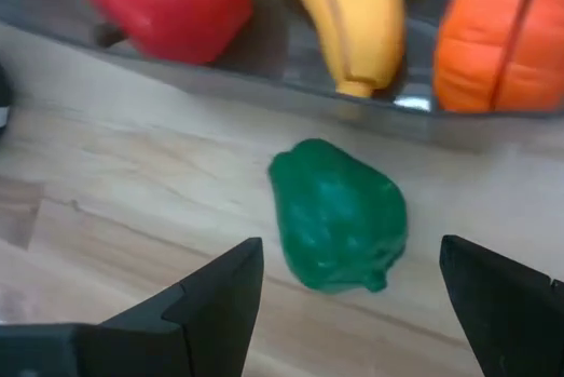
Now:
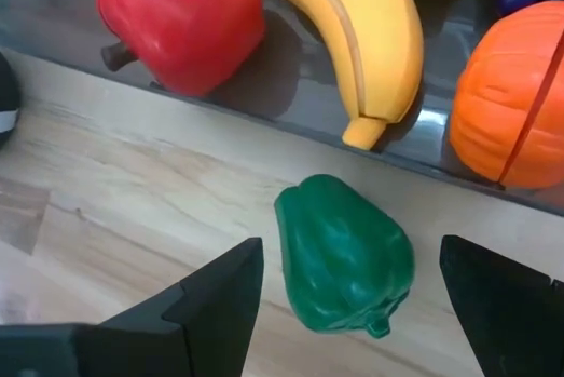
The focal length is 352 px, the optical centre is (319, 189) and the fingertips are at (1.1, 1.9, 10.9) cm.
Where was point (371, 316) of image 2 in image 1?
[367, 268]
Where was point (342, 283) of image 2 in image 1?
[337, 237]
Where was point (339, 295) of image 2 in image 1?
[334, 248]
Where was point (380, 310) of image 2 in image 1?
[376, 262]
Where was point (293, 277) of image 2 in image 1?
[291, 231]
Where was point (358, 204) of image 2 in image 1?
[350, 162]
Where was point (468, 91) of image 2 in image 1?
[447, 36]
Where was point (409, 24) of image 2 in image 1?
out of view
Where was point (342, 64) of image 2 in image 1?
[326, 29]
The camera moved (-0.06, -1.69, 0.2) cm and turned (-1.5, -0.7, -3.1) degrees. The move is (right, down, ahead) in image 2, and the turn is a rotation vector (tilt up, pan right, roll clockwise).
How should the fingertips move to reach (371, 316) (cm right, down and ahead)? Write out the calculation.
Match in image 1: (367, 268)
Lens distortion: small
Without the rotation = (367, 268) rotated by (1.5, 0.7, 3.1) degrees = (367, 261)
Shift in y = 261 - 316 = -55 px
Pixels from centre = 261 - 189 = 72 px
Depth = (focal length × move down - pixels from centre × move ahead) / shift = (352 × (-1.69) - 72 × 0.2) / (-55) = (-594.88 - 14.4) / (-55) = -609.28 / (-55) = 11.1 cm
Right of the camera = (x - centre x) × depth / focal length = (371 - 319) × 11.1 / 352 = 1.6 cm
Down from the camera = (y - centre y) × depth / focal length = (316 - 189) × 11.1 / 352 = 4.0 cm
From the fingertips = (right, down, depth) - fingertips = (1.6, 4.0, 11.1) - (1.1, 1.9, 10.9) = (0.5, 2.1, 0.2) cm
Between the fingers? no
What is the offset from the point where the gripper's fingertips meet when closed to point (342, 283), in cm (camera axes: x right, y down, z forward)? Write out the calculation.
Match in image 1: (337, 237)
Lens distortion: small
Without the rotation = (337, 237) rotated by (1.5, 0.7, 3.1) degrees = (339, 229)
Shift in y = 229 - 283 = -54 px
Pixels from centre = 229 - 189 = 40 px
Depth = (focal length × move down - pixels from centre × move ahead) / shift = (352 × (-1.69) - 40 × 0.2) / (-54) = (-594.88 - 8) / (-54) = -602.88 / (-54) = 11.2 cm
Right of the camera = (x - centre x) × depth / focal length = (342 - 319) × 11.2 / 352 = 0.7 cm
Down from the camera = (y - centre y) × depth / focal length = (283 - 189) × 11.2 / 352 = 3.0 cm
From the fingertips = (right, down, depth) - fingertips = (0.7, 3.0, 11.2) - (1.1, 1.9, 10.9) = (-0.4, 1.1, 0.3) cm
Between the fingers? maybe
